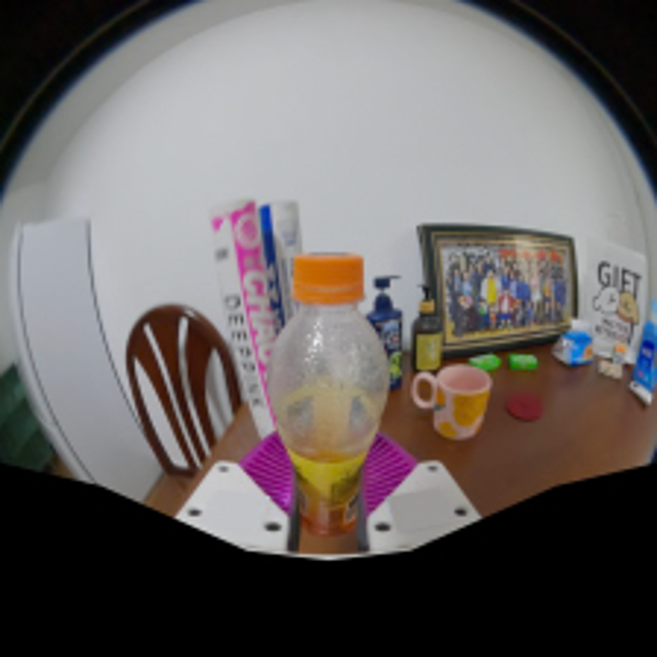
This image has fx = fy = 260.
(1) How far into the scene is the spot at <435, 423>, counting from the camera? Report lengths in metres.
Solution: 0.395 metres or so.
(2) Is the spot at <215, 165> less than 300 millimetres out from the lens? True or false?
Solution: false
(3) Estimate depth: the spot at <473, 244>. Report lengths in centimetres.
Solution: That's 59.3 centimetres.
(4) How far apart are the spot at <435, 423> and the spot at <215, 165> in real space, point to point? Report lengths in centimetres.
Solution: It's about 87.2 centimetres.
